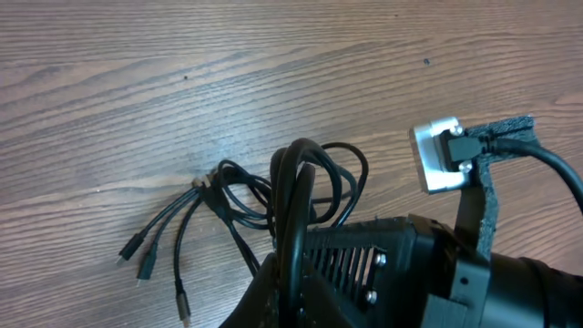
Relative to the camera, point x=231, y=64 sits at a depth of 33cm.
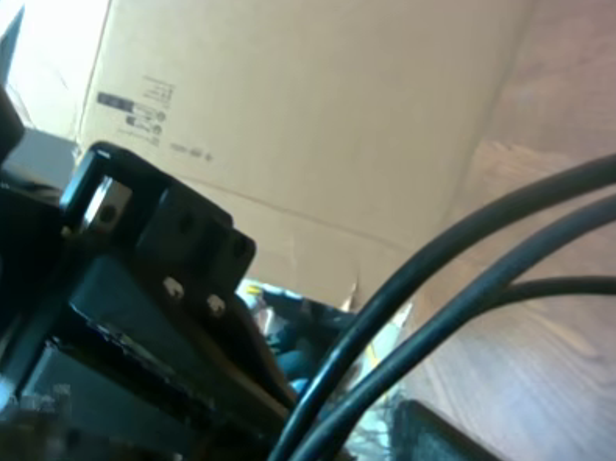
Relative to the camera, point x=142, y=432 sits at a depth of 12cm.
